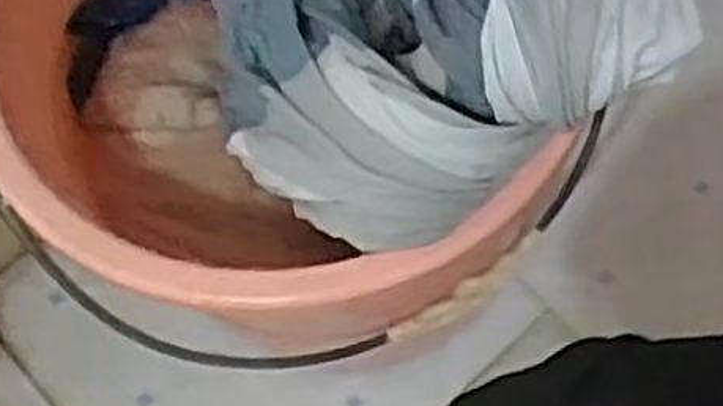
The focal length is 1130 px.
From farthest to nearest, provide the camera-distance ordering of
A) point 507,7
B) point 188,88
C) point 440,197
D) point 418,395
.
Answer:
point 418,395 > point 188,88 > point 440,197 > point 507,7

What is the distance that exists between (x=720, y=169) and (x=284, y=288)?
0.441 meters

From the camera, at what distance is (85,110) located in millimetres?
659

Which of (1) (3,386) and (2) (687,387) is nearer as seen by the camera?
(2) (687,387)

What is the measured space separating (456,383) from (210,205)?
0.890 ft

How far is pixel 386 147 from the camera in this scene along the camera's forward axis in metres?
0.476

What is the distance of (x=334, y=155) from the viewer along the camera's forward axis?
0.494 m

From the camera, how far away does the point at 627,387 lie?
1.218 feet

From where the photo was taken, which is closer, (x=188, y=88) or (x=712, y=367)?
(x=712, y=367)

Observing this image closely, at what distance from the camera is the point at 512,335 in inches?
31.97

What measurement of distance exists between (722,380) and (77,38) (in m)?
0.422

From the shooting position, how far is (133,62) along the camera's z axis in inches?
25.32

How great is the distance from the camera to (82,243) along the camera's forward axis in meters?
0.535

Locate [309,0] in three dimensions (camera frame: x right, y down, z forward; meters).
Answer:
(-0.025, -0.097, 0.541)

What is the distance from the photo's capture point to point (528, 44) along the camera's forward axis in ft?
1.451

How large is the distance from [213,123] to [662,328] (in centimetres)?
37.8

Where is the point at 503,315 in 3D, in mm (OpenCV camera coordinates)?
(102, 81, 808)

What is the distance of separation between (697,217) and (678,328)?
84 millimetres

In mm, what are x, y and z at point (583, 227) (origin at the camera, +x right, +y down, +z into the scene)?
(163, 18, 820)

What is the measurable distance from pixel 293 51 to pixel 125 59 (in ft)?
0.537

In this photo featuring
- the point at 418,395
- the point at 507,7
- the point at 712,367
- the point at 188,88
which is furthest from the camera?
the point at 418,395

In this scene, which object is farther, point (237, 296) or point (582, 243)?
point (582, 243)

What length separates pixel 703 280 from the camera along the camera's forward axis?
32.29 inches
